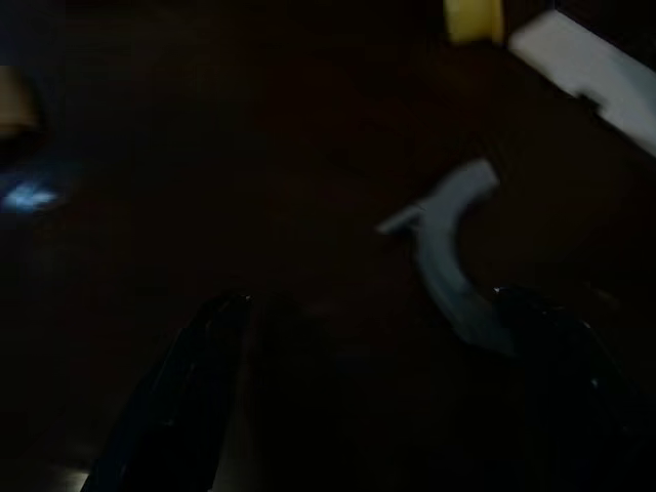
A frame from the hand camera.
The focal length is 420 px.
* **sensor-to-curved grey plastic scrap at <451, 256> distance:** 12.2 cm
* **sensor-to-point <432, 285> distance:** 11.8 cm
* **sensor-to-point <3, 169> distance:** 14.2 cm
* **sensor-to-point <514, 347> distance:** 10.0 cm
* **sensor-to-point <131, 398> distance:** 7.0 cm
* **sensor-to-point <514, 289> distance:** 10.2 cm
